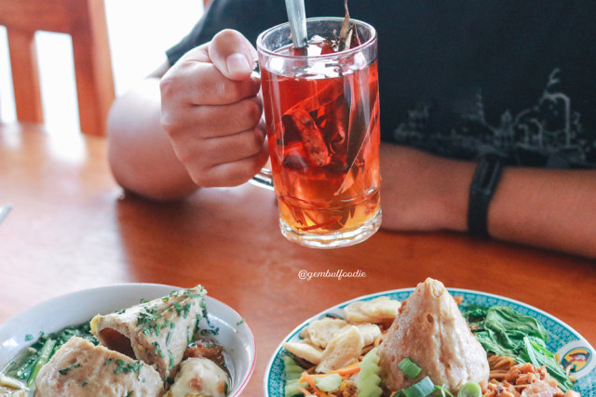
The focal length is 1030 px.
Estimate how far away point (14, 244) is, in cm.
84.1
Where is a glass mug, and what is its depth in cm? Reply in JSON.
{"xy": [322, 135], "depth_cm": 58.9}
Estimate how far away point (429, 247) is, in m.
0.800
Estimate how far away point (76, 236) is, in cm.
85.2
